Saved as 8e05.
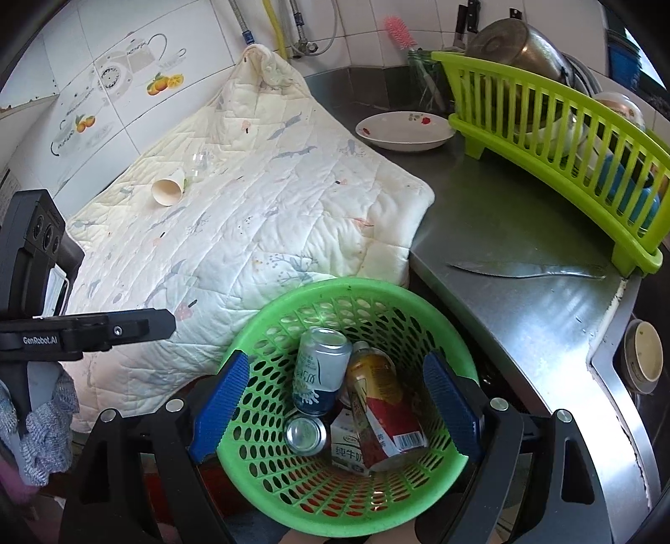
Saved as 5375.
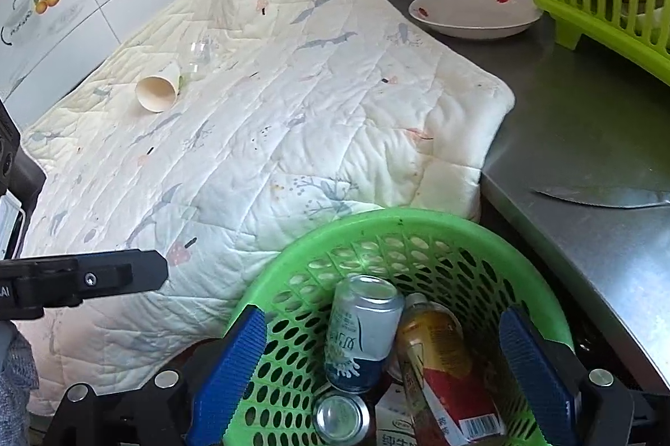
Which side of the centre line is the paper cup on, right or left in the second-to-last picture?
left

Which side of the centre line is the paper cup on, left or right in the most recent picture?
left

